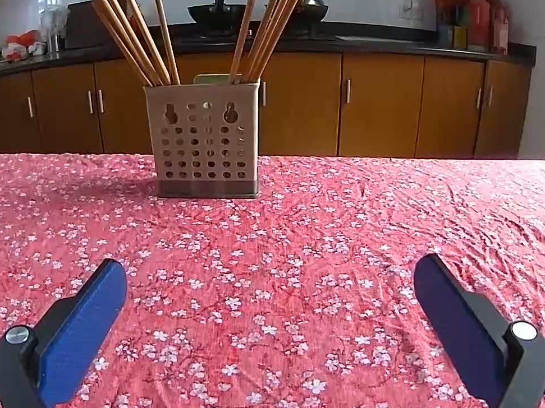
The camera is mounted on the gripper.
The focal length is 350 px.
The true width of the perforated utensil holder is 128mm.
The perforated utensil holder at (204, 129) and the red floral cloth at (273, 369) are 274mm apart.
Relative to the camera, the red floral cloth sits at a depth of 202mm.
